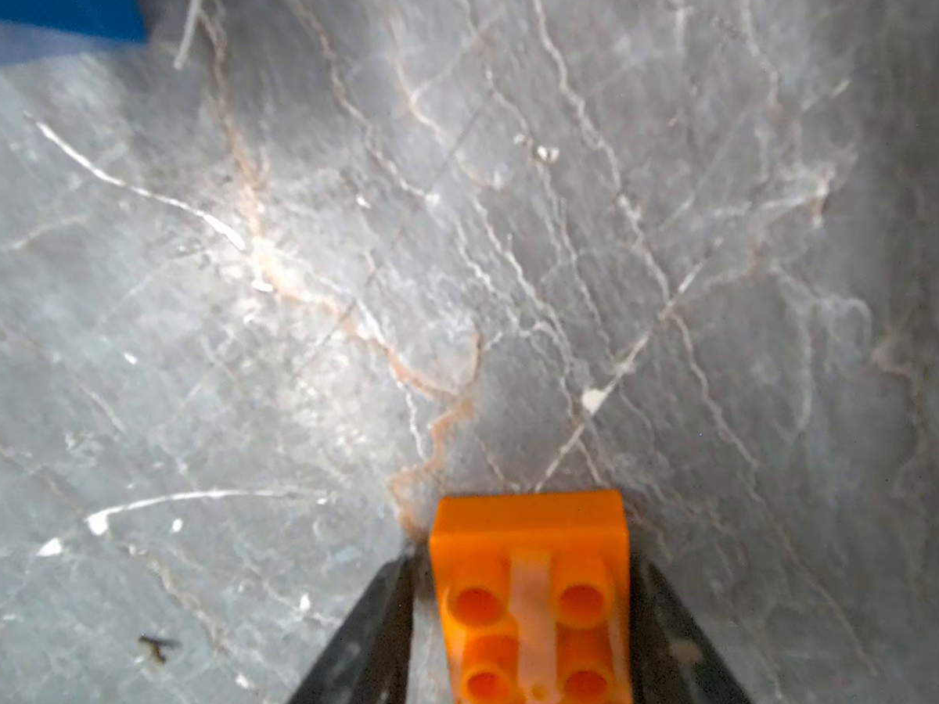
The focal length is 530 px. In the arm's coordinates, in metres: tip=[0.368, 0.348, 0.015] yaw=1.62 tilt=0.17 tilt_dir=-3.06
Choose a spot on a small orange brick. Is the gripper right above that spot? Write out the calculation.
Small orange brick: at (535, 628)
Where the gripper would land: (529, 588)
Error right in the image ≈ 0.001 m
Error up in the image ≈ 0.000 m
Image right, in the arm's axes = (cos(yaw), sin(yaw)) = (cos(1.62), sin(1.62)) = (-0.049, 0.999)
Image up, in the arm's axes = (-sin(yaw), cos(yaw)) = (-0.999, -0.049)
Move = error right * image right + error up * image up = 0.001 * (-0.049, 0.999) + 0.000 * (-0.999, -0.049) = (0.000, 0.001) m
New position = tip + move = (0.368, 0.348) + (0.000, 0.001) = (0.368, 0.349) m
Distance to move = sqrt(0.000^2 + 0.001^2) = 0.001 m
Lined up (within 0.02 m)? 0.001 < 0.02, so yes
